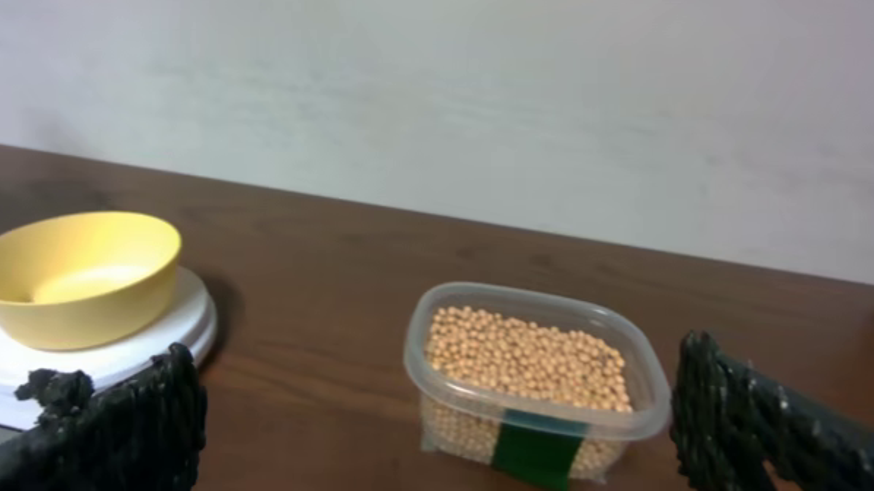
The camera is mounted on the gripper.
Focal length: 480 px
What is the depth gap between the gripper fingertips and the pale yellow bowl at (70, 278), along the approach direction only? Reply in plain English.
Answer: The gripper's remaining advance to be level with the pale yellow bowl at (70, 278) is 22.7 centimeters.
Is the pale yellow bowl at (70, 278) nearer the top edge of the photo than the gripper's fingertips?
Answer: Yes.
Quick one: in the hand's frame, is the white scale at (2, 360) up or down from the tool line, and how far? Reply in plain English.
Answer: The gripper's vertical error to the white scale at (2, 360), expressed in its own frame, is 12.5 centimeters down.
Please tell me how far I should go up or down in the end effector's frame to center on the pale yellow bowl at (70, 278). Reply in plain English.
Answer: The up/down move of the end effector in its own frame that lines it up with the pale yellow bowl at (70, 278) is 10.9 centimeters down.
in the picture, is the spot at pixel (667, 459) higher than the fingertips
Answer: No.
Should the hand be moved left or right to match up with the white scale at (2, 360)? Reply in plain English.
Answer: The lateral correction needed for the white scale at (2, 360) is to the left.
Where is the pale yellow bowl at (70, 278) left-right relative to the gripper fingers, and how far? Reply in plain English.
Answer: In the left-right direction, the pale yellow bowl at (70, 278) is displaced from the claw by 26.7 centimeters left.
